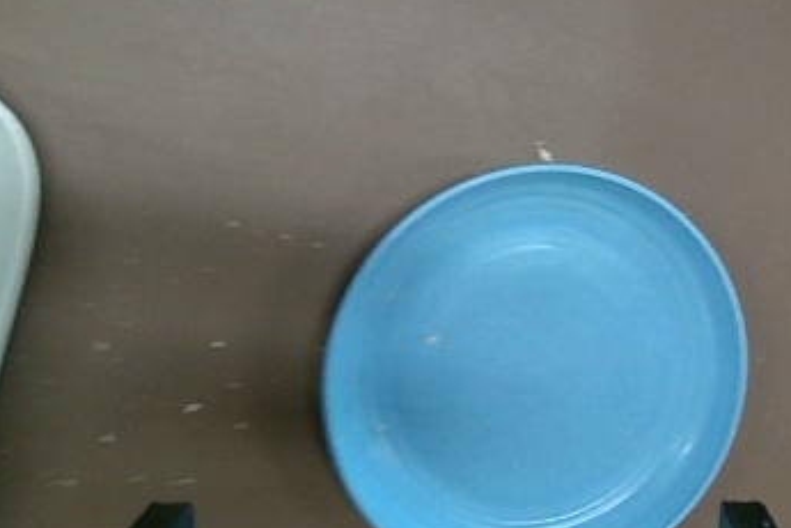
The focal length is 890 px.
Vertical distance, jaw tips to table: 250 mm
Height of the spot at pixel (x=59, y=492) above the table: 0 mm
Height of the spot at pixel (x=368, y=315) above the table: 16 mm
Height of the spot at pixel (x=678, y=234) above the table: 24 mm
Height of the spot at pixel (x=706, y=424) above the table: 21 mm
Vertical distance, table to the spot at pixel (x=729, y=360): 24 mm
